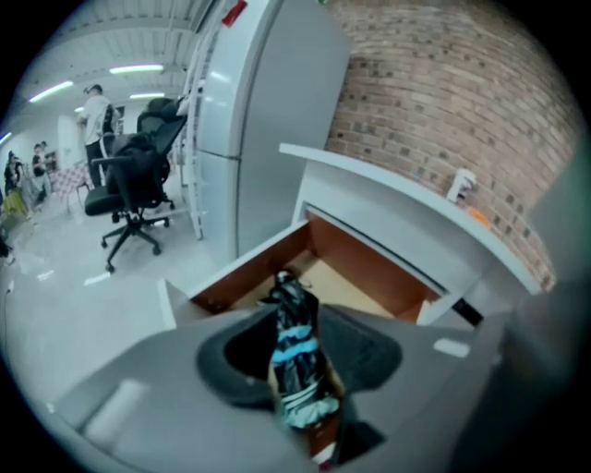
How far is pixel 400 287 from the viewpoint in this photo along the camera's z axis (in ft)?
0.658

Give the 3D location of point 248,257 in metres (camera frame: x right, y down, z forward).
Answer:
(-0.082, 0.036, 0.236)

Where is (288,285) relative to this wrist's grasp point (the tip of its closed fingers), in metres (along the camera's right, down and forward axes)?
(-0.020, 0.029, 0.116)

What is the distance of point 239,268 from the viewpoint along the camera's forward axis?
0.740 ft

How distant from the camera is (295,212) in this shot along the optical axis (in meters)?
0.295

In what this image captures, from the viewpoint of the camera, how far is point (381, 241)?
18.9cm

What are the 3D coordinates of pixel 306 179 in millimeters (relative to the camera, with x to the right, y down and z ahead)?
(19, -108, 251)

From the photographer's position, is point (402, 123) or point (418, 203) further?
point (402, 123)

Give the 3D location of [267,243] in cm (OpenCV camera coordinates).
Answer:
(-5.4, 1.3, 25.8)

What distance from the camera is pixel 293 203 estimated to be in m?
0.751

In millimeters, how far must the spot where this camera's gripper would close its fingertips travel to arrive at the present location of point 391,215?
158

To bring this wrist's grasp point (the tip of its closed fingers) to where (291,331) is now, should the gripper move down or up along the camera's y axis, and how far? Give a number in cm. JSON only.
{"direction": "down", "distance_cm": 8.6}

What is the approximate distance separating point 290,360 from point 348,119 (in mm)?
961

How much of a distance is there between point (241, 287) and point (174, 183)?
256.1 cm

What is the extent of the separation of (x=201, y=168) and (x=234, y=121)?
0.402 meters

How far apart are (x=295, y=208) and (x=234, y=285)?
0.642ft

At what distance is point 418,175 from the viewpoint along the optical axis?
18.41 inches

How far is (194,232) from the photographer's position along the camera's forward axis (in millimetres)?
1031

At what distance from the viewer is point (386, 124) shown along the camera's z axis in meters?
0.484

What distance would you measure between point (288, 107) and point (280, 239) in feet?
1.679

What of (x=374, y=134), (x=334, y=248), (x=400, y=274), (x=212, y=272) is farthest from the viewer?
(x=212, y=272)

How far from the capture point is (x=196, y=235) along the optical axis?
38.10 inches

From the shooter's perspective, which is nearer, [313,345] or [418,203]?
[418,203]

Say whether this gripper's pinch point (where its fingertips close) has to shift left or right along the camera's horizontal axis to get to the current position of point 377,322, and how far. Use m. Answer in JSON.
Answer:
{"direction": "right", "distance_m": 0.036}

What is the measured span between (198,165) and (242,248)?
548mm

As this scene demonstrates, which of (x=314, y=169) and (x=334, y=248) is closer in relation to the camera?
(x=314, y=169)

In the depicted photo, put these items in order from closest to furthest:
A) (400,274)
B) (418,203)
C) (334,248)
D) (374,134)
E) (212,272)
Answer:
(418,203) < (400,274) < (334,248) < (374,134) < (212,272)
